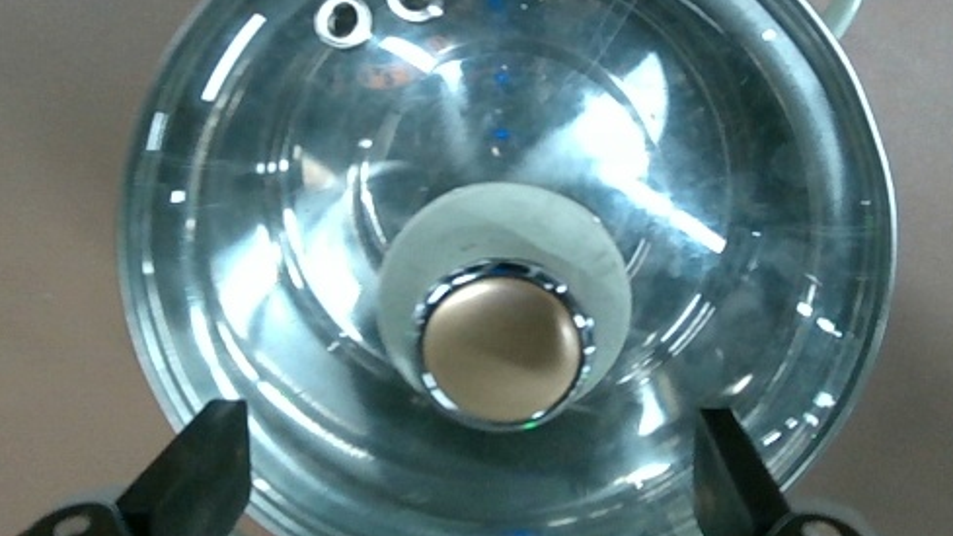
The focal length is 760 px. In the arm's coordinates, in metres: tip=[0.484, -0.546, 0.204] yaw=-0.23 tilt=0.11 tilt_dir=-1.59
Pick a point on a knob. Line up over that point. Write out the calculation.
Knob: pixel (507, 344)
Going straight down, the gripper lands at: (475, 411)
Error right in the image ≈ 0.007 m
Error up in the image ≈ 0.017 m
Image right, in the arm's axes = (cos(yaw), sin(yaw)) = (cos(-0.23), sin(-0.23)) = (0.974, -0.228)
Image up, in the arm's axes = (-sin(yaw), cos(yaw)) = (0.228, 0.974)
Move = error right * image right + error up * image up = 0.007 * (0.974, -0.228) + 0.017 * (0.228, 0.974) = (0.011, 0.015) m
New position = tip + move = (0.484, -0.546) + (0.011, 0.015) = (0.495, -0.531) m
Distance to move = sqrt(0.011^2 + 0.015^2) = 0.019 m
Lined up before the move (within 0.02 m)? 0.019 < 0.02, so yes
